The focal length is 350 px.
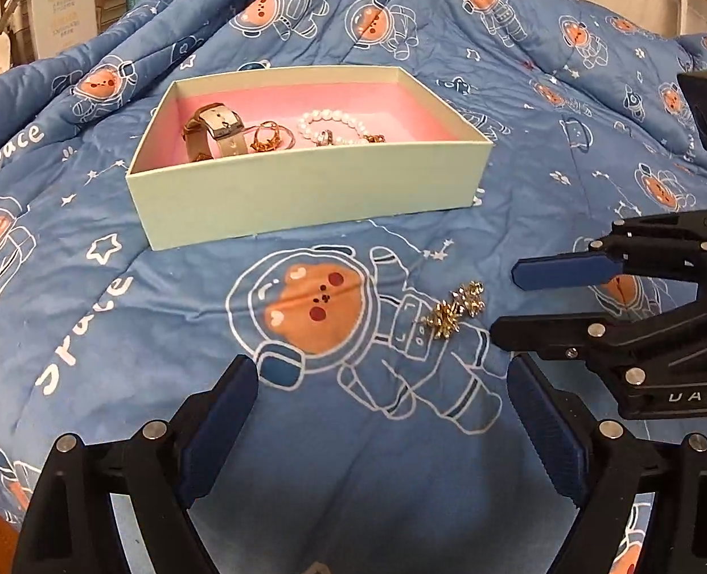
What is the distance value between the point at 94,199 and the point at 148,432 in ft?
0.602

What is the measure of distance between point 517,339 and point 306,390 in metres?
0.088

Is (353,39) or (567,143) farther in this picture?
(353,39)

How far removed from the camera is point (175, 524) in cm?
4.7

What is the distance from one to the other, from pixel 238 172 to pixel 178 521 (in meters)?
0.140

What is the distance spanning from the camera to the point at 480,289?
165 mm

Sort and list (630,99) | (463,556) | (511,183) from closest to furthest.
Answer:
1. (463,556)
2. (511,183)
3. (630,99)

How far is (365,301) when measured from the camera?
155 mm

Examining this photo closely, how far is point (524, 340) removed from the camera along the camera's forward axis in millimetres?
131

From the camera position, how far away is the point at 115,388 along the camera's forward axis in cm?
11.1

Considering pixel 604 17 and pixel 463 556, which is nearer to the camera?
pixel 463 556

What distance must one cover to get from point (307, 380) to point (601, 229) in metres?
0.244

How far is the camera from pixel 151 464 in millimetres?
62

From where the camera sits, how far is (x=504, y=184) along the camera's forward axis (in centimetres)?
23.5

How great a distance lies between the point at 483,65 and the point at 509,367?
0.467 m

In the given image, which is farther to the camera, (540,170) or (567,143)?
(567,143)

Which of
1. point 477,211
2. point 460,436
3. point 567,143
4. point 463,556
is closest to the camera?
point 463,556

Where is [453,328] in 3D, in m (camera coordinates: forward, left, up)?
(0.151, -0.044, -0.019)

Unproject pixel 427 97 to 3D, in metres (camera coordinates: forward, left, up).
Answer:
(0.228, -0.053, 0.140)

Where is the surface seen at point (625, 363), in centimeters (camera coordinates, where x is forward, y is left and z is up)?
(8.9, -9.0, -2.8)

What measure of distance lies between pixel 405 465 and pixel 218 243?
0.134m

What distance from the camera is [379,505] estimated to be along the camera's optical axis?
97mm

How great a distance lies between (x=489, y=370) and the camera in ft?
0.447
